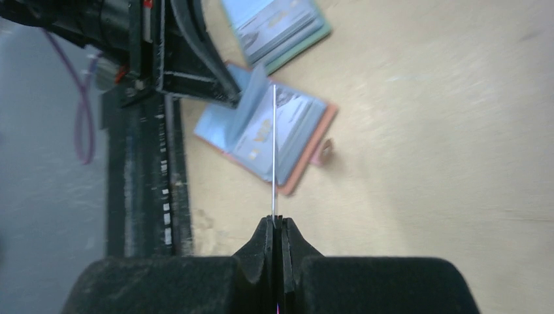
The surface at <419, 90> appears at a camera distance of 259 millimeters.
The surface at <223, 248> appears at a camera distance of 313 millimeters.
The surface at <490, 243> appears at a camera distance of 213 millimeters.
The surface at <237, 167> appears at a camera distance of 327 millimeters.
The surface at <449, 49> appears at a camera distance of 255 millimeters.
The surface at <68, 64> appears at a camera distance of 540 millimeters.
